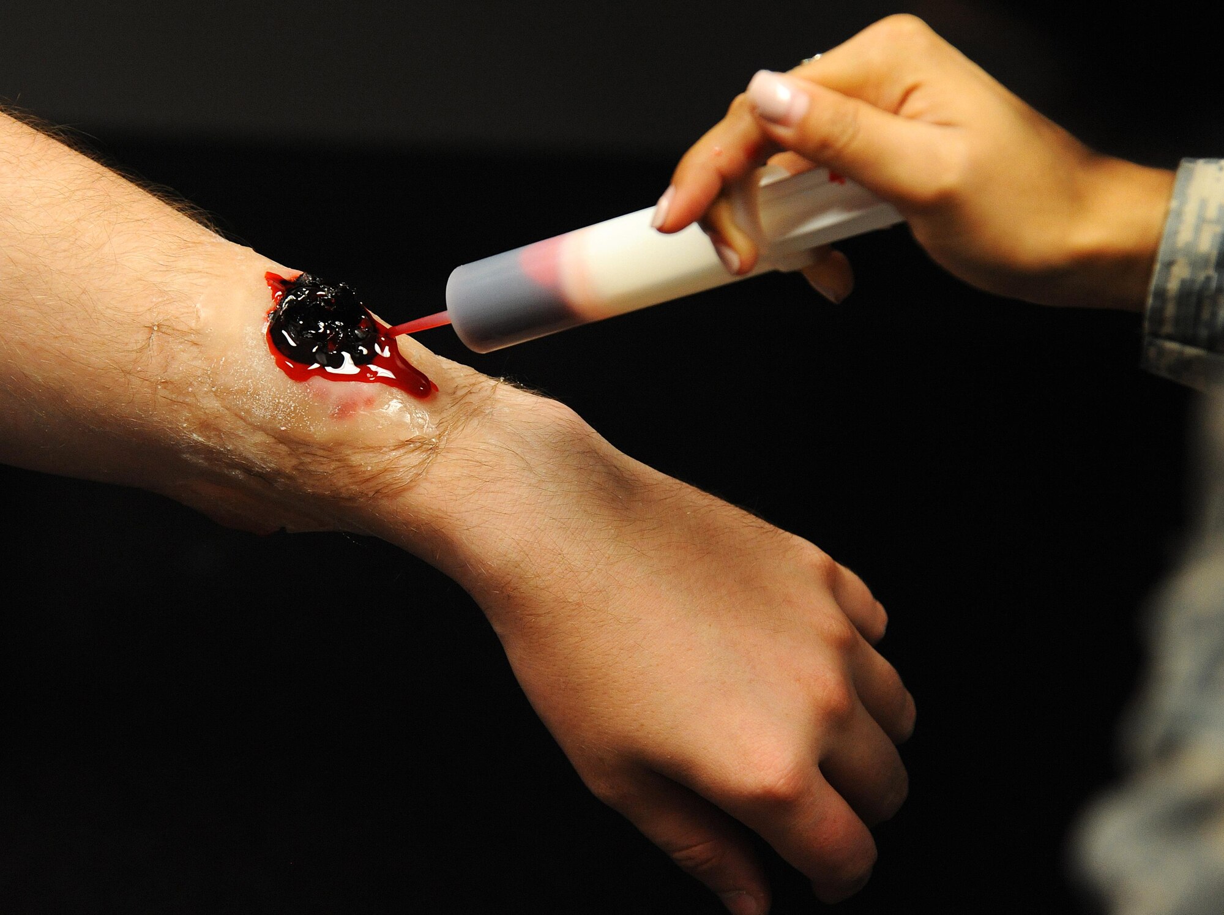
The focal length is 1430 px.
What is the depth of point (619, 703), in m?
0.420
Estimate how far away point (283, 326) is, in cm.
43.1
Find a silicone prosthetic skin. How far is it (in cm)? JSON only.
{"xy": [308, 403], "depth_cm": 43.0}
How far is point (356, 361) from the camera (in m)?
0.434
